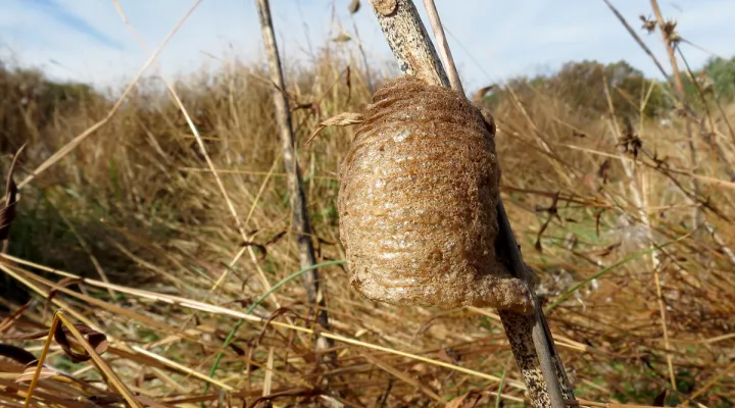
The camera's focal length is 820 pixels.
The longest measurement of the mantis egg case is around 2.9 cm.
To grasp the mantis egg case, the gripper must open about 2.0 cm.
